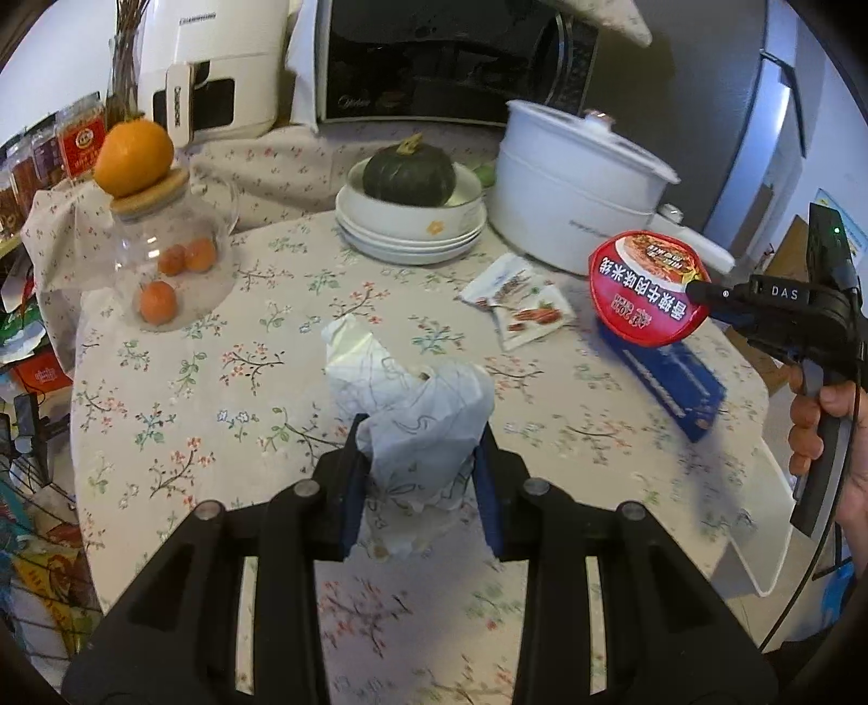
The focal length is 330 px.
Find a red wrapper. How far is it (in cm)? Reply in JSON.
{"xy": [640, 273], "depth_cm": 23.4}
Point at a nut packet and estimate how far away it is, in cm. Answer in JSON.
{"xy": [525, 302], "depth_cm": 30.0}
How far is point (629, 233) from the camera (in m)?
0.251
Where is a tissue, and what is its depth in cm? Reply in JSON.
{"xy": [420, 431], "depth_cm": 9.5}
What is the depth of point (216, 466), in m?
0.183
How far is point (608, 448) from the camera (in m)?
0.231
